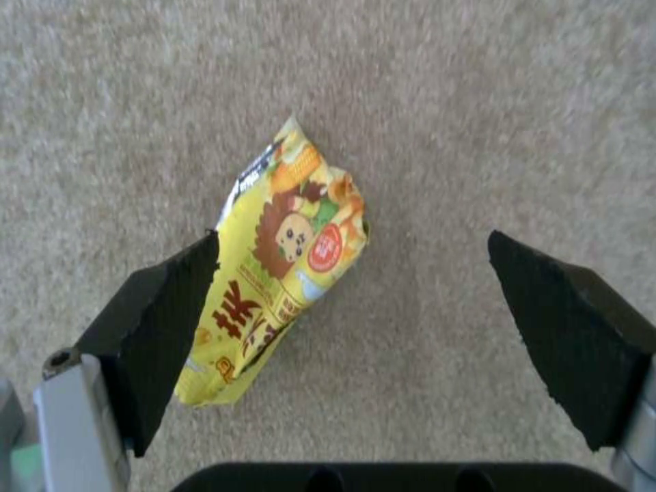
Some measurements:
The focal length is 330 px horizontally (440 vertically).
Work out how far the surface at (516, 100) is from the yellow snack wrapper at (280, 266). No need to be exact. Approximately 146 mm.
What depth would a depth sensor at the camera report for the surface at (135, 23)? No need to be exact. 197 mm or so.
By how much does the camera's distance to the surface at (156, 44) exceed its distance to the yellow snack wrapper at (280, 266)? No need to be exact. Approximately 39 mm.
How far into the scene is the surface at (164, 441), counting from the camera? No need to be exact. Roughly 176 mm.
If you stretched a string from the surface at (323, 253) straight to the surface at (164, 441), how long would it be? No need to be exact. Roughly 117 mm in a straight line.
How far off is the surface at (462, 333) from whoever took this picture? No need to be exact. Around 175 mm.
